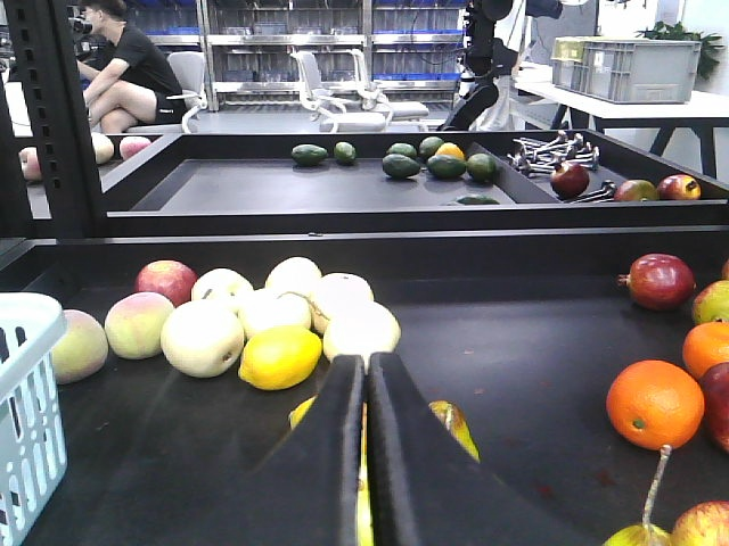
For pixel column 658, row 102 and pixel column 48, row 389, which is farther from the camera?
Options: pixel column 48, row 389 | pixel column 658, row 102
Answer: pixel column 658, row 102
Judge whether pixel column 23, row 247 lies more than 300 millimetres away from the camera.
Options: Yes | No
Answer: Yes
Of pixel column 666, row 92 and pixel column 164, row 297, which is a longer way from the camera?
Options: pixel column 164, row 297 | pixel column 666, row 92
Answer: pixel column 666, row 92
Calculate the distance from pixel column 48, row 389 to pixel column 164, row 297.
Options: 132 millimetres | 37 millimetres | 70 millimetres | 249 millimetres
Answer: 249 millimetres
If I'm looking through this camera, how far away is pixel column 556, row 378?
Options: 306 millimetres | 616 millimetres
Answer: 616 millimetres
Compute the depth of pixel column 353, row 521 in camera coordinates.
Options: 38 millimetres | 61 millimetres
Answer: 61 millimetres
Measure pixel column 353, row 521 to pixel column 556, row 378, straight line.
Options: 421 millimetres | 603 millimetres
Answer: 603 millimetres
